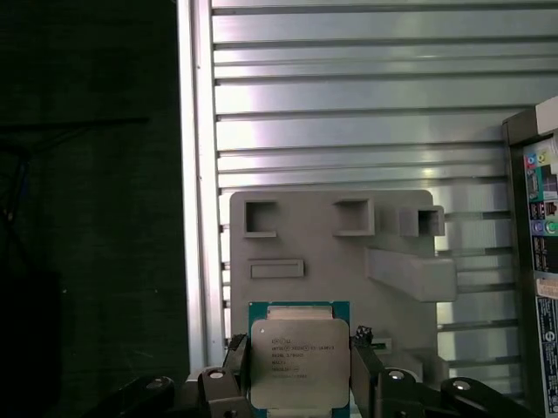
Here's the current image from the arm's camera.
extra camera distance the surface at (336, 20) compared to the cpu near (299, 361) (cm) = 23.4
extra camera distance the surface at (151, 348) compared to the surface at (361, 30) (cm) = 78.8
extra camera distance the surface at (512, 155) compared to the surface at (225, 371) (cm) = 25.3
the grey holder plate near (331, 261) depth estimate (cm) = 36.4
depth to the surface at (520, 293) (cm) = 36.2
